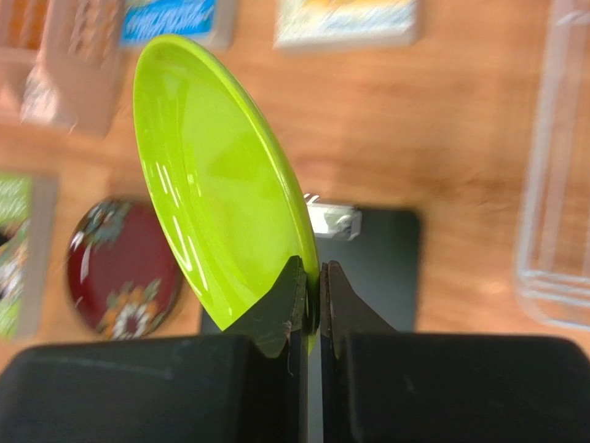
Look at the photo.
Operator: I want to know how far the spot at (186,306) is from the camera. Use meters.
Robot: 0.43 meters from the camera.
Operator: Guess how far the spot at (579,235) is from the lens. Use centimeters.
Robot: Maybe 29 centimeters.
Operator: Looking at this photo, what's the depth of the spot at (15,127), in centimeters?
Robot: 55 centimeters or so.
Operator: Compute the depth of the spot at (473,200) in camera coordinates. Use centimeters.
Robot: The depth is 32 centimeters.
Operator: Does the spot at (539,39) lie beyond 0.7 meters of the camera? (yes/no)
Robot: No.
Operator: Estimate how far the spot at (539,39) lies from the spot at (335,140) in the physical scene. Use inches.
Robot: Just about 7 inches.
